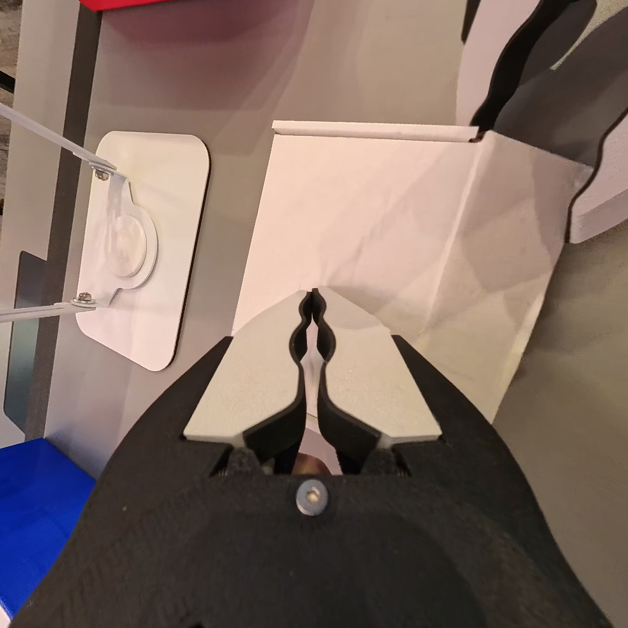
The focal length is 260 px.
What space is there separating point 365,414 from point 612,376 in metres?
0.155

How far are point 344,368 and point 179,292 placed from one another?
0.220 m

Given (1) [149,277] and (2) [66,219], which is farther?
(2) [66,219]

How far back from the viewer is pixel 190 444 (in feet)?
0.203

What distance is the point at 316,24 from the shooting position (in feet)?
0.628

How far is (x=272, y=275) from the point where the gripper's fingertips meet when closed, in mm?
29

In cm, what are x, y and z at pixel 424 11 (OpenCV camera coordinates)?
(6.9, -18.8, 16.4)

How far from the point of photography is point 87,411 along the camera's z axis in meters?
0.318

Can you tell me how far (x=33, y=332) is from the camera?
36.3 cm

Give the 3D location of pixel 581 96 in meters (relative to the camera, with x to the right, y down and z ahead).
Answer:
(0.138, -0.112, 0.136)

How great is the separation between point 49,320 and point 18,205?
175 mm

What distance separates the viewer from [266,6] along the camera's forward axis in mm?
207

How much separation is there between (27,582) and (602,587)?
38.6 centimetres

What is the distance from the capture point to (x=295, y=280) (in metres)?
0.147

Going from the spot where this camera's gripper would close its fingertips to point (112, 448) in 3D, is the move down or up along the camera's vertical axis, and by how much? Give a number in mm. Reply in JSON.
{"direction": "down", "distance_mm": 164}

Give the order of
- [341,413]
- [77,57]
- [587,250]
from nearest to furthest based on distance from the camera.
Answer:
[341,413]
[587,250]
[77,57]

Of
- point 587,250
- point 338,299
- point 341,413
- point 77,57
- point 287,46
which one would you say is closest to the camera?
point 341,413

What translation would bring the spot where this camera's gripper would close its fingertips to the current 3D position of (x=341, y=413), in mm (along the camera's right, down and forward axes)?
(7, 36, -75)

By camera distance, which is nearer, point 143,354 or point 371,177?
point 371,177

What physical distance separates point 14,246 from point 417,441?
1.857ft

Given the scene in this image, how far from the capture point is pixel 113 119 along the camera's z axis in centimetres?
28.4

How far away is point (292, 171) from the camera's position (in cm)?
14.5

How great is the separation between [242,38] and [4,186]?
2.762 meters

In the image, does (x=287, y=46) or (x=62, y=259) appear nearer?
(x=287, y=46)

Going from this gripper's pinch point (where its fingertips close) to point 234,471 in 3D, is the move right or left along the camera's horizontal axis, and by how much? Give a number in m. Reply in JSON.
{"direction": "left", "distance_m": 0.017}

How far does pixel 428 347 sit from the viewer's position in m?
0.122

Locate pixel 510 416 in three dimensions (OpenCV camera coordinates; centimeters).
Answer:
(11.4, 5.9, 15.2)
